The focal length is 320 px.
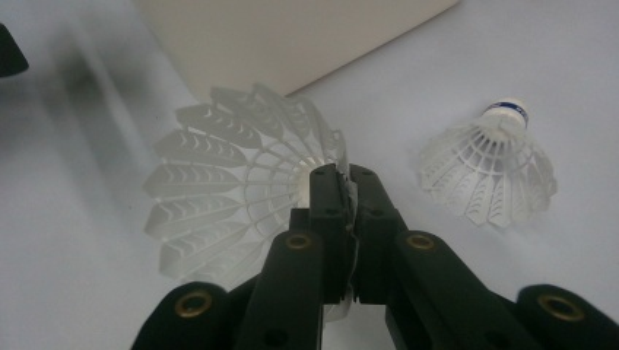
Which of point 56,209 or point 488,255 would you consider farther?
point 56,209

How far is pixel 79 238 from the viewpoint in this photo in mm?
188

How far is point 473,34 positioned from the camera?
250 millimetres

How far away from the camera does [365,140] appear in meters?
0.210

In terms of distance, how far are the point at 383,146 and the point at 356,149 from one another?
0.057 ft

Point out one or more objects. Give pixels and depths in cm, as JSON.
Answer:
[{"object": "white plastic shuttlecock", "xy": [241, 199], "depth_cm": 16.3}]

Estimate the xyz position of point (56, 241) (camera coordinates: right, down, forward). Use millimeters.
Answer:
(-151, 40, 188)

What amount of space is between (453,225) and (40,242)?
245 millimetres

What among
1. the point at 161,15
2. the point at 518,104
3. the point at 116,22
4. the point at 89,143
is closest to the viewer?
the point at 161,15

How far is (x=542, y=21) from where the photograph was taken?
255 millimetres

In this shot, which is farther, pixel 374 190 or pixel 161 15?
pixel 161 15

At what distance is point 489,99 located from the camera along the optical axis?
223 millimetres

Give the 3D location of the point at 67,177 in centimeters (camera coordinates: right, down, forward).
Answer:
(-15.8, 0.2, 20.6)

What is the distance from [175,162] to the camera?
153 millimetres

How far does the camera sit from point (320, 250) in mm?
70

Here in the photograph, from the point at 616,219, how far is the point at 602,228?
0.011 metres

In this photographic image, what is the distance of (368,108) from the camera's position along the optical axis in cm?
22.1

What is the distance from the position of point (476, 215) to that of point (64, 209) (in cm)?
25.1
